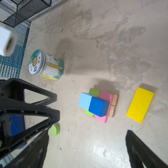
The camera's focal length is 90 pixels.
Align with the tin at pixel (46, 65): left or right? left
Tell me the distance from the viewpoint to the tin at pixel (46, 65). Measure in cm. 29.4
